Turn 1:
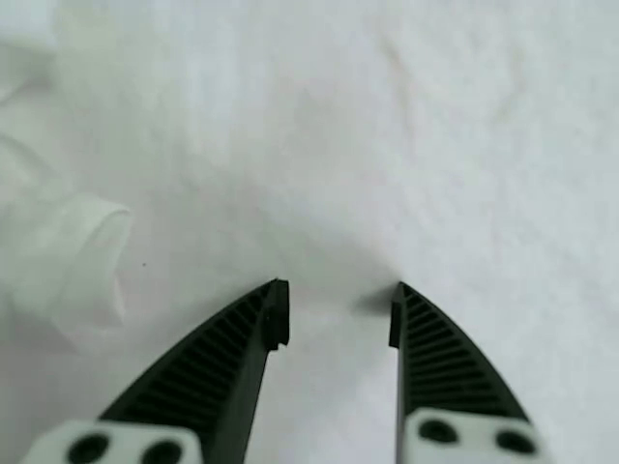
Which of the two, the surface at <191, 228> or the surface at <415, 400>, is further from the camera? The surface at <191, 228>
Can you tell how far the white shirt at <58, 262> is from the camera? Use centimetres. 13.6 cm
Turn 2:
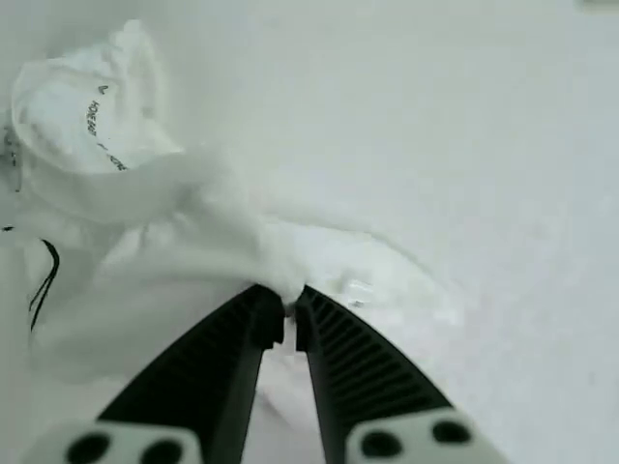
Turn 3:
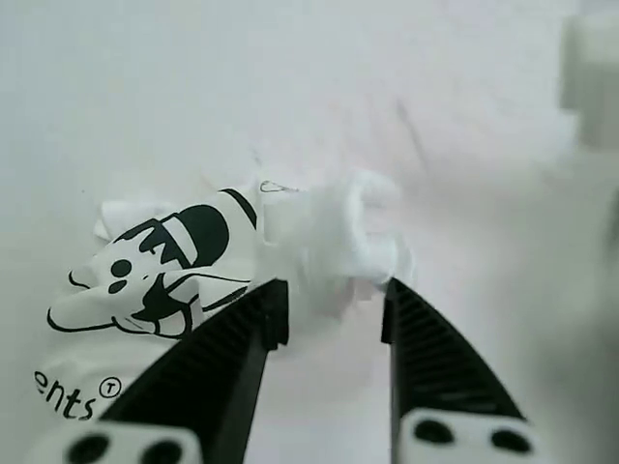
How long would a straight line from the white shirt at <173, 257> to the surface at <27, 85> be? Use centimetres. 18.0 cm
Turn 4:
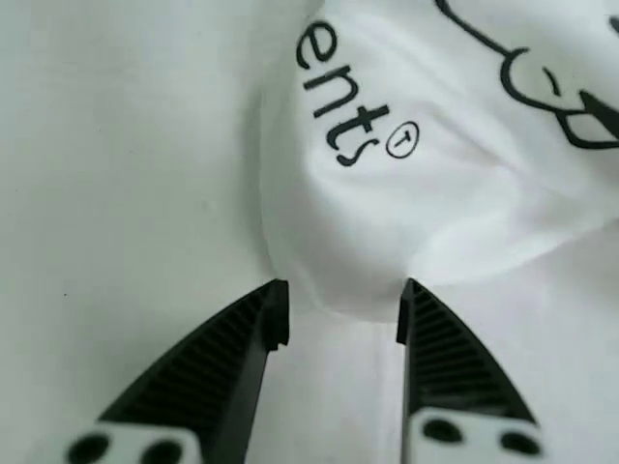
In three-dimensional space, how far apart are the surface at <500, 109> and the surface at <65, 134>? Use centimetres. 18.8 cm
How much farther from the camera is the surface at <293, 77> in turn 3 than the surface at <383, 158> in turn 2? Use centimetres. 4.8 cm
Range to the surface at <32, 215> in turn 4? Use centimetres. 21.5 cm
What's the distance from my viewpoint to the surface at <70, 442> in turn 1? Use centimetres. 7.4 cm
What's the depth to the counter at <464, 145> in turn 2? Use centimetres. 22.7 cm
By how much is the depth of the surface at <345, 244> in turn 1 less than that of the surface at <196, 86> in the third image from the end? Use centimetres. 10.4 cm
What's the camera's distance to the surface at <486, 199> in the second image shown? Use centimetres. 22.8 cm
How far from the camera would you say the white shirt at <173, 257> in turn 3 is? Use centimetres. 26.1 cm
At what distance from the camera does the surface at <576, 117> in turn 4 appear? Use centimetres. 15.5 cm
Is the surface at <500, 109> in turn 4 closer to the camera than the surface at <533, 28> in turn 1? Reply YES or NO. NO
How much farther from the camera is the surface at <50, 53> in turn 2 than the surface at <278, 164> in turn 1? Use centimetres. 12.0 cm
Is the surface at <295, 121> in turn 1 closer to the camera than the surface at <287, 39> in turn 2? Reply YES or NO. YES
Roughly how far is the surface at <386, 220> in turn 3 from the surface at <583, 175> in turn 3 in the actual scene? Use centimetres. 11.4 cm
